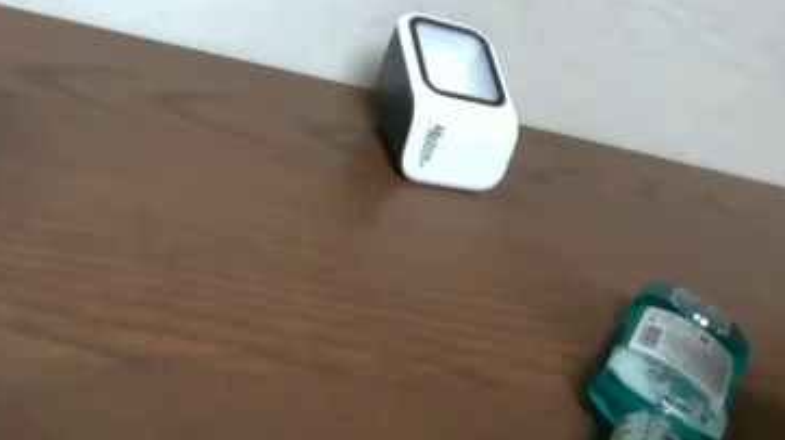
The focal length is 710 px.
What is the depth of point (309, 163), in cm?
48.1
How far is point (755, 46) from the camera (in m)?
0.69
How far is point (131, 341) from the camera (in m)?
0.31
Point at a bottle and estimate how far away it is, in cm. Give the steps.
Position in the image: (660, 393)
Edges: (604, 369), (725, 428)
Size in pixels = √((725 − 604)² + (428 − 369)²) = 135 px
True size ≈ 6.5 cm
Distance from the camera = focal length × true size / size in pixels = 710 × 6.5 / 135 = 34.2 cm
